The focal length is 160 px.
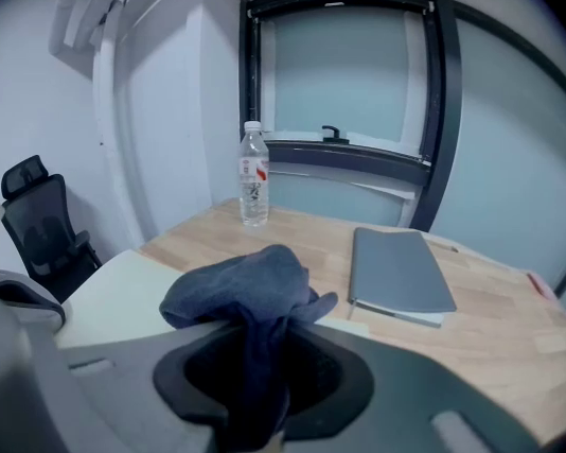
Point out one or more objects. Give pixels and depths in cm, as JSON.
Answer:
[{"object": "bunched dark blue cloth", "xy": [240, 281], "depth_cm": 9.7}]

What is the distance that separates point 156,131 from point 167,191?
36.0cm

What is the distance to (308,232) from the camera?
36.4 centimetres

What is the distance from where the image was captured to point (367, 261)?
0.257 metres

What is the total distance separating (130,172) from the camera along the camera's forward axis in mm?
926

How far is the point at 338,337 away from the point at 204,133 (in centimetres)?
74.3

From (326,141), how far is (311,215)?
1.552ft

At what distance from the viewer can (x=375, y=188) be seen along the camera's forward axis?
27.96 inches

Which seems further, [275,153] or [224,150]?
[275,153]

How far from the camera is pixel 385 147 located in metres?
0.637

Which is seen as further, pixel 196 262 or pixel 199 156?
pixel 199 156

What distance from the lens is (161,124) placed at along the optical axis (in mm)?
630

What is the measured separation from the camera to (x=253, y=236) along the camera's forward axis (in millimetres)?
345

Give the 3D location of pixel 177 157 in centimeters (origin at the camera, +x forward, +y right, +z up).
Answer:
(67.5, -51.8, 35.7)

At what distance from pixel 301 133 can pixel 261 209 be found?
597 millimetres

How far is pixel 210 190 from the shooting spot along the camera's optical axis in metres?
0.670

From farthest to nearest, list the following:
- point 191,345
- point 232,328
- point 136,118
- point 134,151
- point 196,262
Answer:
point 134,151, point 136,118, point 196,262, point 232,328, point 191,345

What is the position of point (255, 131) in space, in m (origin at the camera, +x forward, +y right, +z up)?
(0.298, -0.051, 0.194)
